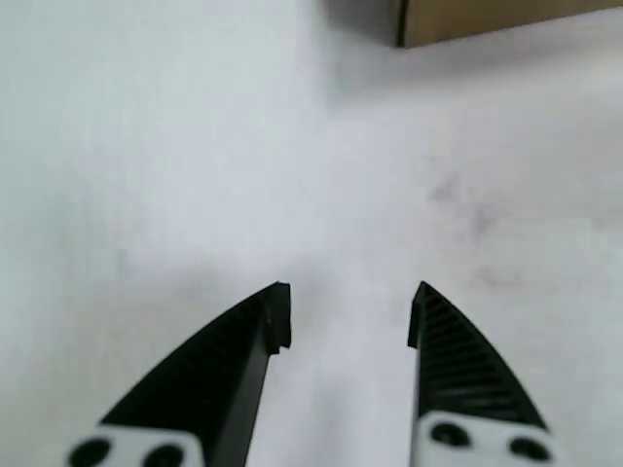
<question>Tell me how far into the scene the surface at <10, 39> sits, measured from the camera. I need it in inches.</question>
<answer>9.4</answer>
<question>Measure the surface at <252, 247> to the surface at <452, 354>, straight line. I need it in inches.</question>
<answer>4.1</answer>
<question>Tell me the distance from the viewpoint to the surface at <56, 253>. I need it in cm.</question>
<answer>19.7</answer>
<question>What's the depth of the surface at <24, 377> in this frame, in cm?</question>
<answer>18.5</answer>
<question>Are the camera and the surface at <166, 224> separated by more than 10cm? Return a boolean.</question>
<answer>true</answer>
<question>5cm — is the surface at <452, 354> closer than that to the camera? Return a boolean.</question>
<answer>false</answer>
